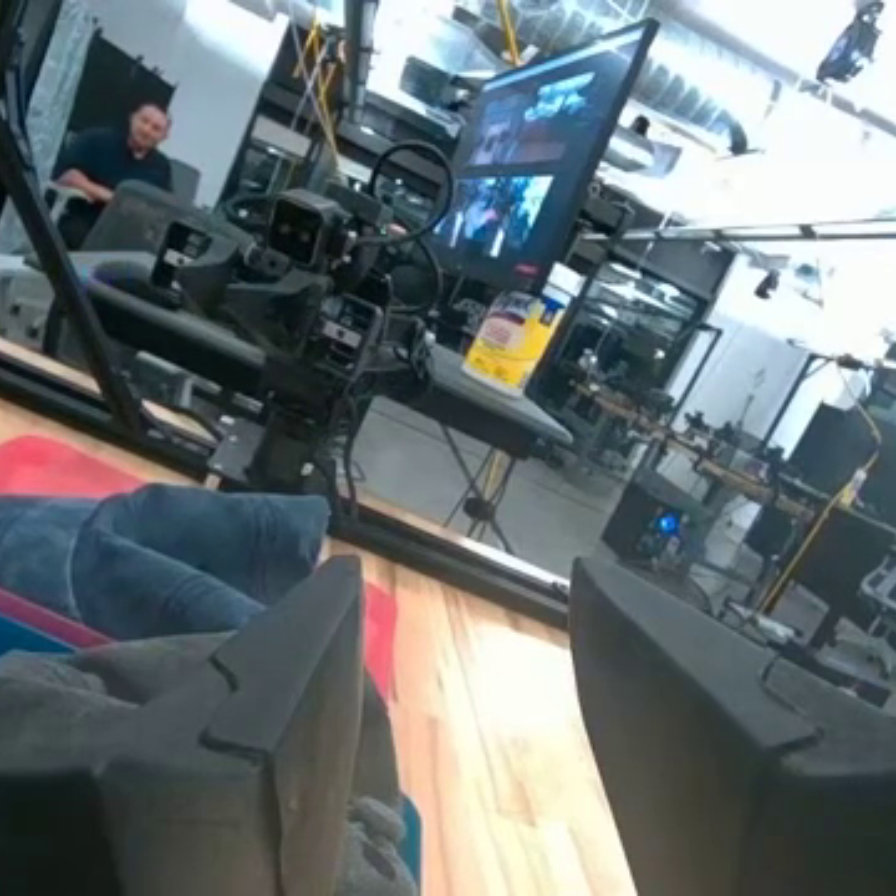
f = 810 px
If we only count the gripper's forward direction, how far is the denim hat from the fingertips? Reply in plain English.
Approx. 23.8 centimeters.
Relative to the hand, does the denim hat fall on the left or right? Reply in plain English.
I'm going with left.
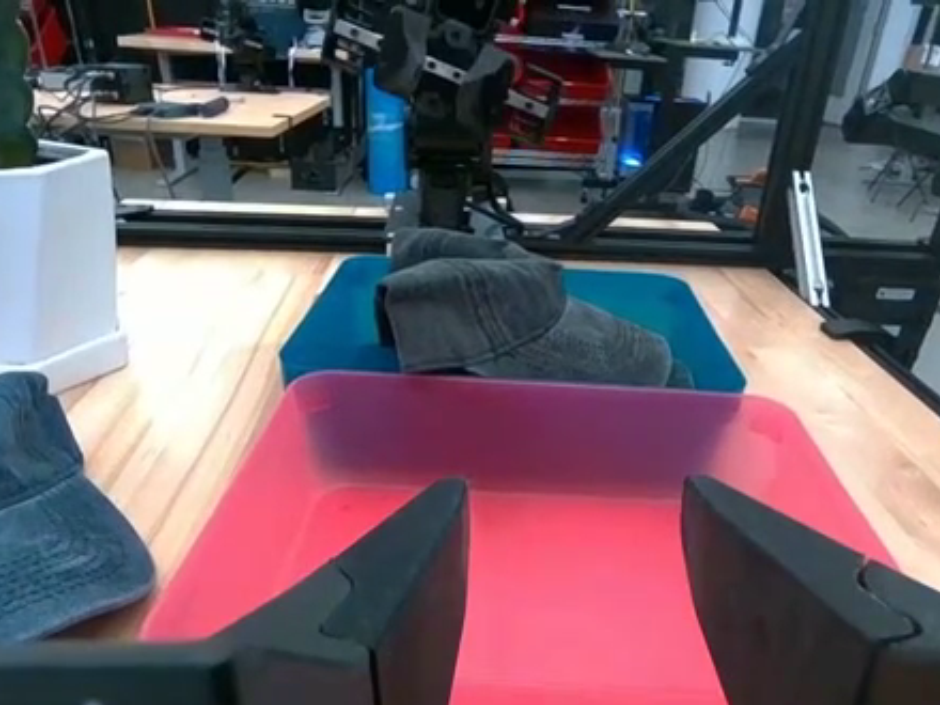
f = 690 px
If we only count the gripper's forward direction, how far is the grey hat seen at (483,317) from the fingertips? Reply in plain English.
Approx. 25.1 centimeters.
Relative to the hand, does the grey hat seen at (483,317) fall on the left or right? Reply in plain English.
I'm going with left.
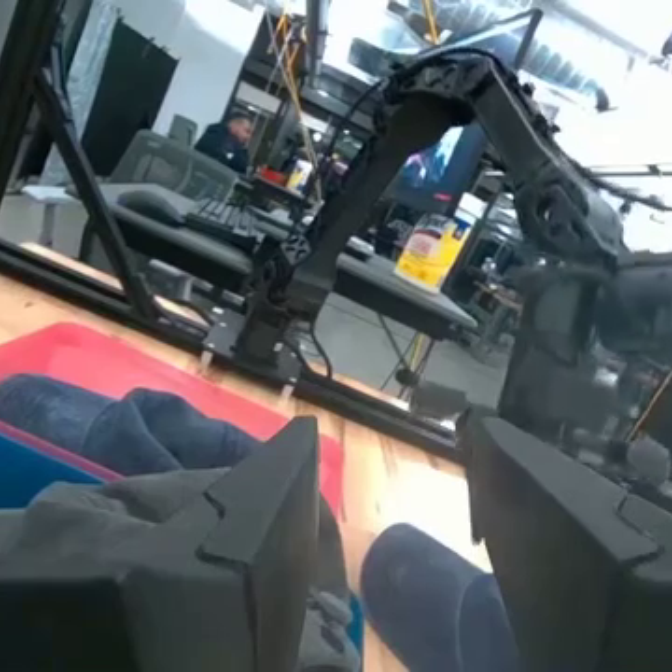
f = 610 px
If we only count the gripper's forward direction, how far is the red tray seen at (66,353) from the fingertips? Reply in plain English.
Approx. 35.1 centimeters.
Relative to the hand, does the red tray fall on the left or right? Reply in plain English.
I'm going with left.
